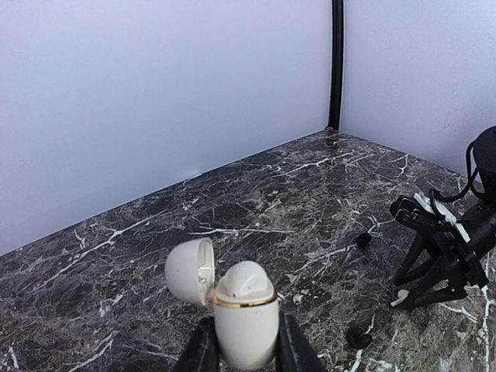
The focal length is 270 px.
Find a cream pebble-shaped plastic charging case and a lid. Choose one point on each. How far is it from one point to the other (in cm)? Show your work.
Cream pebble-shaped plastic charging case: at (243, 298), depth ≈ 7.7 cm
Lid: at (190, 265), depth ≈ 8.0 cm
Difference across the image ≈ 1.9 cm
Depth difference = 8.0 - 7.7 = 0.3 cm
Total distance = sqrt(difference across the image^2 + depth difference^2) = sqrt(1.9^2 + 0.3^2) = 1.9 cm
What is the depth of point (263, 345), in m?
0.073
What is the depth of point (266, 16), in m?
0.594
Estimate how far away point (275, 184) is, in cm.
55.5
